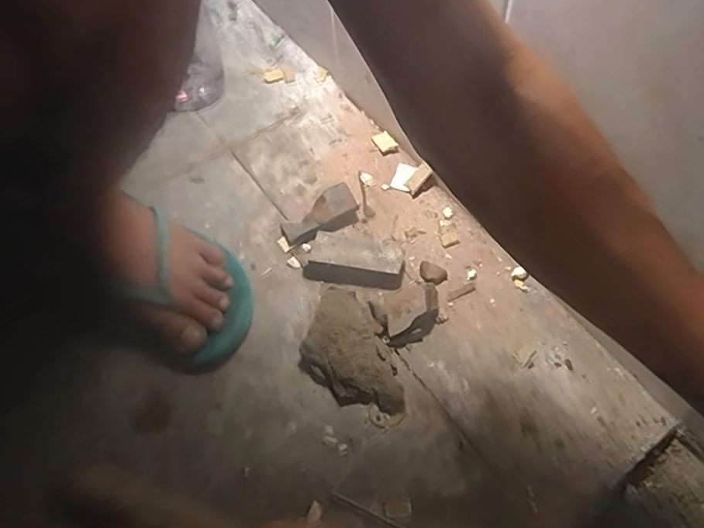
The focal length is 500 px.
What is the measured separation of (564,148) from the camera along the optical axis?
0.245 m

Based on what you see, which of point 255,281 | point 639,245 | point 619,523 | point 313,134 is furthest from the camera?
point 313,134

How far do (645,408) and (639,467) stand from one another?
0.154 ft

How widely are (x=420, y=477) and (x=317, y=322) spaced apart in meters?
0.148

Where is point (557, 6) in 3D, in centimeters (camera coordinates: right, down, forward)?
(12.3, -15.4, 29.6)

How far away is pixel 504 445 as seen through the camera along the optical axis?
0.392 metres

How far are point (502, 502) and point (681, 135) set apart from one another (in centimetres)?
27.4

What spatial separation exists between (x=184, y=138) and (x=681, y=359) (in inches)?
21.68

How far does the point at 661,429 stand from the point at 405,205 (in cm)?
29.9

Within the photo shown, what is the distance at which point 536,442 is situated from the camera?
0.393 meters

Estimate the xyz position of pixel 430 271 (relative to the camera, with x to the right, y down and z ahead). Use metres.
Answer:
(0.075, 0.007, 0.475)

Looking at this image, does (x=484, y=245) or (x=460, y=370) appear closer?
(x=460, y=370)

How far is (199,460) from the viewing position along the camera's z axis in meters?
0.400

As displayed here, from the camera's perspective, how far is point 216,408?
42.2cm

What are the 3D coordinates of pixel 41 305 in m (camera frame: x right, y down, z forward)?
(-0.315, 0.042, 0.518)

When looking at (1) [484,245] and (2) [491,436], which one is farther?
(1) [484,245]

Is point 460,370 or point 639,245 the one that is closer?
point 639,245

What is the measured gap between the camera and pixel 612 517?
14.57 inches

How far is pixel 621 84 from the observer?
28.6 cm

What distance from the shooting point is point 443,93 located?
25.1 cm

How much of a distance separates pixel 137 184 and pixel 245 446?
34.1cm

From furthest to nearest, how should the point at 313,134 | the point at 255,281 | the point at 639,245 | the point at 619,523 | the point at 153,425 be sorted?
the point at 313,134 > the point at 255,281 > the point at 153,425 > the point at 619,523 > the point at 639,245

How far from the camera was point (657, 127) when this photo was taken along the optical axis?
0.921ft
